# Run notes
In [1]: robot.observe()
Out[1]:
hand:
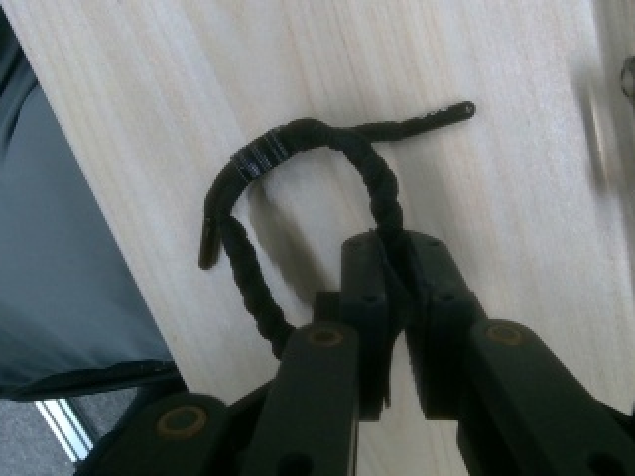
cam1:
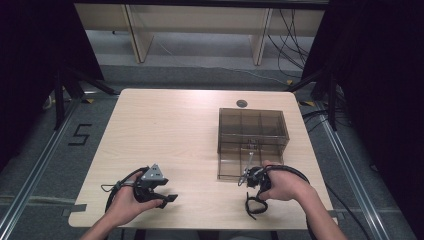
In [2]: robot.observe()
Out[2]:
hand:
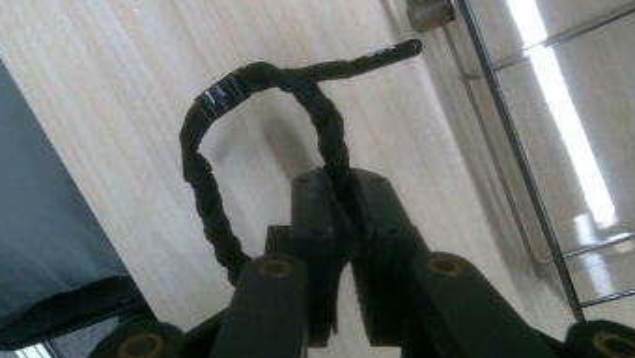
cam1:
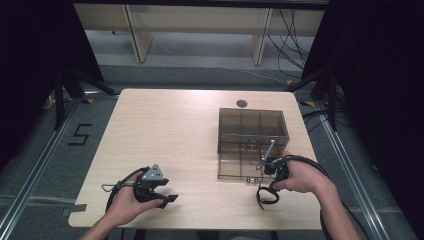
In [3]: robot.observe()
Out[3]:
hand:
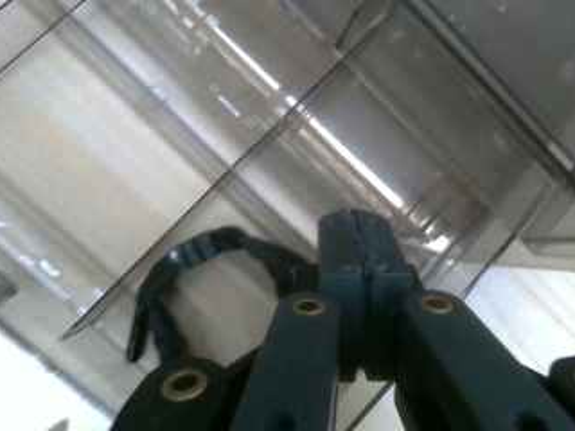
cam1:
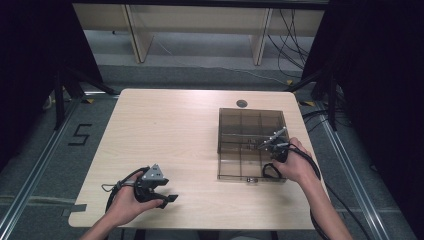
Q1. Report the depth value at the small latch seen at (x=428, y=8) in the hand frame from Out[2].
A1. 4.3 in from the camera.

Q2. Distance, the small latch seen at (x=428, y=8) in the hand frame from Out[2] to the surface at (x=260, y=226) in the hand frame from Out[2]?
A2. My estimate is 3.5 in.

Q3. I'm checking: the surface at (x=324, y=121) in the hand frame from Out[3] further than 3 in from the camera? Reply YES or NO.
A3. YES

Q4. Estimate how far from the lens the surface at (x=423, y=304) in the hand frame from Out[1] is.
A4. It's roughly 2.9 in from the lens.

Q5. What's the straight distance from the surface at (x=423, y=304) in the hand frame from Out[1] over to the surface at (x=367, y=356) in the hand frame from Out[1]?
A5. That's roughly 0.5 in.

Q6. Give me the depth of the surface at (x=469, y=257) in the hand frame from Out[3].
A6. 5.4 in.

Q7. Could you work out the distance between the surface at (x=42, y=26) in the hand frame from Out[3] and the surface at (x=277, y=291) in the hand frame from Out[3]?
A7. I get 4.3 in.

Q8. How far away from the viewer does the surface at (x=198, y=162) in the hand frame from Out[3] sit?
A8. Roughly 5.0 in from the viewpoint.

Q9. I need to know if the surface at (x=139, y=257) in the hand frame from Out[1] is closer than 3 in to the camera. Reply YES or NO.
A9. NO

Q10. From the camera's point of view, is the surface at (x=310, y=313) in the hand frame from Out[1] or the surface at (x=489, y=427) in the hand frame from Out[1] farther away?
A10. Farther: the surface at (x=310, y=313) in the hand frame from Out[1]

